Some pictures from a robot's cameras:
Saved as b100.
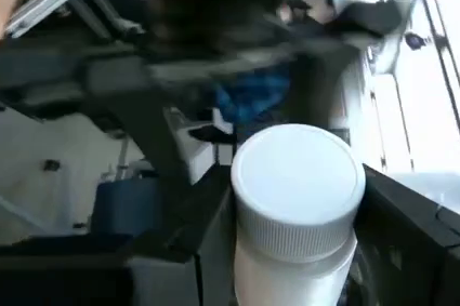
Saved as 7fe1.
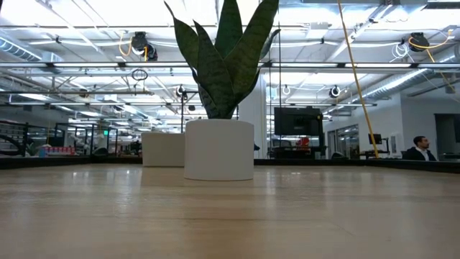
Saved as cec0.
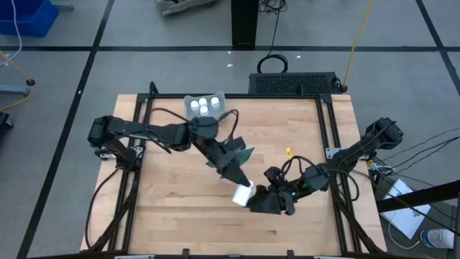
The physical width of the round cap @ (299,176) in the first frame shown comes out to 32 mm.
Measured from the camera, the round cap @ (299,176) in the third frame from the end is 93 mm away.
